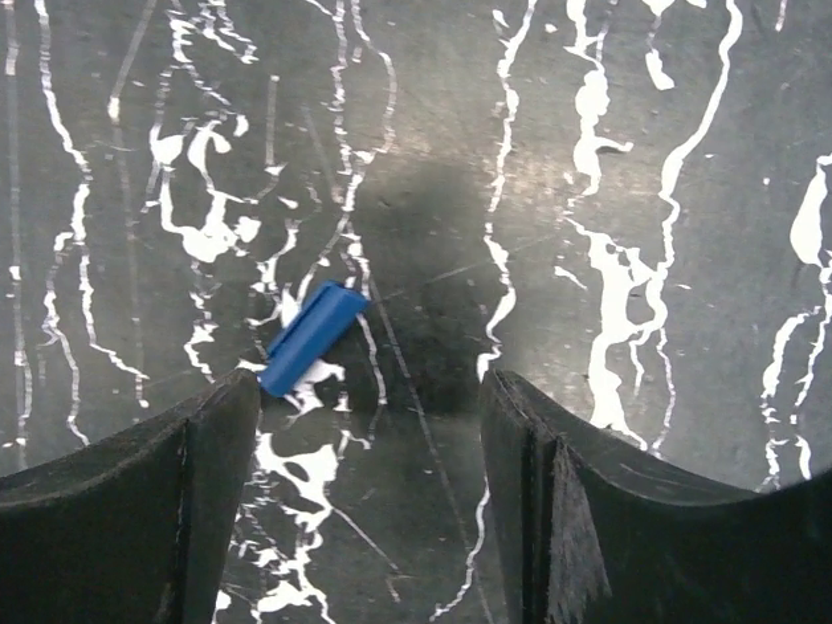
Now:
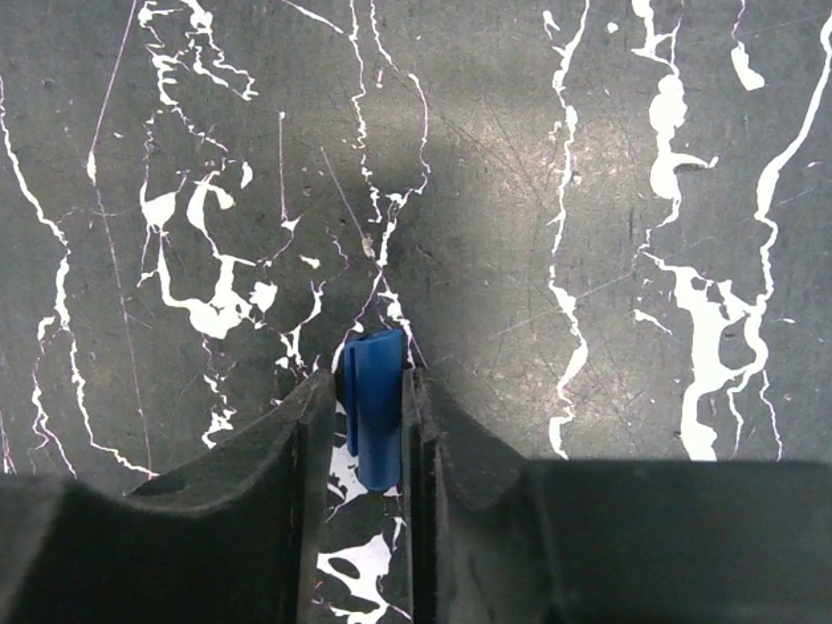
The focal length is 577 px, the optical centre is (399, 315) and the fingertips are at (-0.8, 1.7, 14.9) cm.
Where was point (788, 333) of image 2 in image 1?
[684, 297]
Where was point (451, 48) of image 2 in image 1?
[417, 34]
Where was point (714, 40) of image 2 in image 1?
[633, 45]
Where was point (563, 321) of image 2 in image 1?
[495, 271]
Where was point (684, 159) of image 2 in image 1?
[604, 142]
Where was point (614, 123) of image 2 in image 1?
[547, 107]
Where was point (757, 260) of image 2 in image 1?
[659, 232]
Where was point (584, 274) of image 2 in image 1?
[516, 232]
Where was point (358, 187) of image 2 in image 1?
[332, 144]
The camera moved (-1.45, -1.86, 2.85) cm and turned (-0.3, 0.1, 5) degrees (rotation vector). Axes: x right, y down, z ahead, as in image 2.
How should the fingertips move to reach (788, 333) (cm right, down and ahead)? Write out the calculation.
Same point in image 1: (684, 297)
Lens distortion: small
Corrected for the turn = (684, 297) rotated by (0.3, -0.1, -5) degrees = (680, 269)
Disparity in x = 680 − 788 = -108 px
Pixels from centre = 680 − 399 = 281 px
Depth = (focal length × move right − pixels from centre × move ahead) / disparity = (577 × (-1.45) − 281 × 2.85) / (-108) = (-836.65 − 800.85) / (-108) = -1637.5 / (-108) = 15.2 cm
Right of the camera ≈ 10.4 cm
Down from the camera ≈ 0.5 cm
Offset = (right, down, depth) − fingertips = (10.4, 0.5, 15.2) − (-0.8, 1.7, 14.9) = (11.2, -1.2, 0.3) cm
Would closing now pinch that exact spot? no
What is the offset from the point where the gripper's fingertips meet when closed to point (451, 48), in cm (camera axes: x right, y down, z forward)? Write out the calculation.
Same point in image 1: (417, 34)
Lens distortion: small
Corrected for the turn = (417, 34) rotated by (0.3, -0.1, -5) degrees = (391, 30)
Disparity in x = 391 − 451 = -60 px
Pixels from centre = 391 − 399 = -8 px
Depth = (focal length × move right − pixels from centre × move ahead) / disparity = (577 × (-1.45) − (-8) × 2.85) / (-60) = (-836.65 − (-22.8)) / (-60) = -813.85 / (-60) = 13.6 cm
Right of the camera = (x − centre x) × depth / focal length = (451 − 399) × 13.6 / 577 = 1.2 cm
Down from the camera = (y − centre y) × depth / focal length = (48 − 315) × 13.6 / 577 = -6.3 cm
Offset = (right, down, depth) − fingertips = (1.2, -6.3, 13.6) − (-0.8, 1.7, 14.9) = (2.0, -8.0, -1.3) cm
Would closing now pinch that exact spot? no
